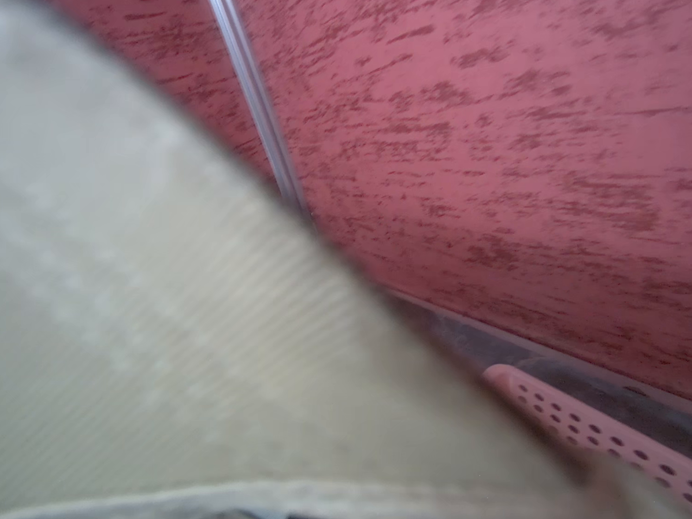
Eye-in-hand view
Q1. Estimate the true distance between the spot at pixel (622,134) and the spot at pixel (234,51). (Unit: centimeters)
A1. Straight line: 59.5cm.

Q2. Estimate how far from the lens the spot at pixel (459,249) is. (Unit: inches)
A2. Somewhere near 18.5in.

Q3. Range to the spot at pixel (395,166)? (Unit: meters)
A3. Depth: 0.471m.

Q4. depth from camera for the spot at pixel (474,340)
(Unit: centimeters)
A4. 46.6cm.

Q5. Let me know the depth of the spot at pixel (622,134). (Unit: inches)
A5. It's about 10.6in away.

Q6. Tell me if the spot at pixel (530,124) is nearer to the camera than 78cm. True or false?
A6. true

